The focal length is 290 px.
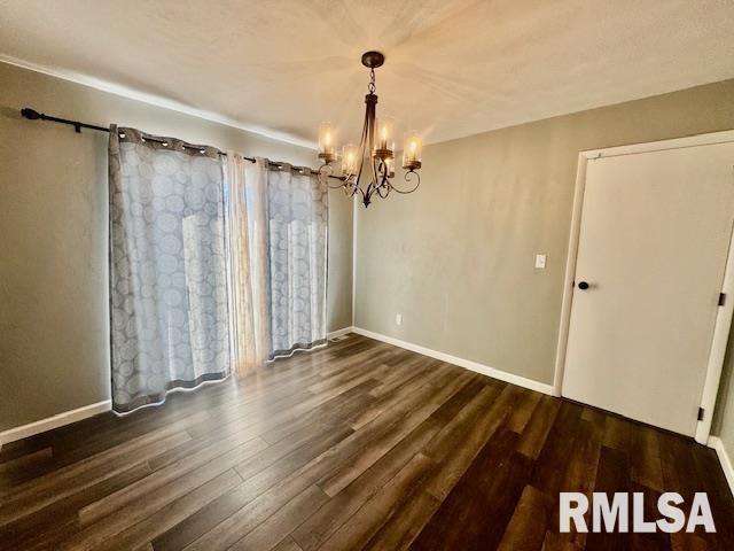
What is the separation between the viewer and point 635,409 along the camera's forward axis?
7.44ft

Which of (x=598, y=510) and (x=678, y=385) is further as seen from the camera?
(x=678, y=385)

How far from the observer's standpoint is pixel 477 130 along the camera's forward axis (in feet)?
9.23

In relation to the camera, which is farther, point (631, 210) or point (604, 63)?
point (631, 210)

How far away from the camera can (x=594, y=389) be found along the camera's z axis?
95.7 inches

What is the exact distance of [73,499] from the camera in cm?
152

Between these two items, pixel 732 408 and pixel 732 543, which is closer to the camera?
pixel 732 543

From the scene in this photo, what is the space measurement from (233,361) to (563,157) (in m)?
3.48

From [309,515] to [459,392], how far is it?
5.44 ft

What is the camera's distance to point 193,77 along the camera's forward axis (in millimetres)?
1969

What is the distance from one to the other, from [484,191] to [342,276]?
203 cm

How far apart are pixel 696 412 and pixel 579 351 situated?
2.40 ft

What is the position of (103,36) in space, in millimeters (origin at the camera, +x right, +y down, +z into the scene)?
(-1401, -1273, 1564)

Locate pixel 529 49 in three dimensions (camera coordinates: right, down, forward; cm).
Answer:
(88, -122, 160)

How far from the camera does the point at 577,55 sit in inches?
64.4

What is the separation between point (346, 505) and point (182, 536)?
760 millimetres

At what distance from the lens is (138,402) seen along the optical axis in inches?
90.0

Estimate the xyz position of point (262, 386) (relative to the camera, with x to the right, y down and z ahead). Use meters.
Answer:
(-0.97, 1.02, 2.71)

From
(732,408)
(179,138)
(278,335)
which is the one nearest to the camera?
(732,408)

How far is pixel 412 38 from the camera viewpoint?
152 cm

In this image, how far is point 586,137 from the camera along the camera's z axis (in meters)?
2.34

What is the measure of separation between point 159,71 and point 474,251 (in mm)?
2877

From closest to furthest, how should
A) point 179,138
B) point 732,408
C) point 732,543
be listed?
point 732,543, point 732,408, point 179,138
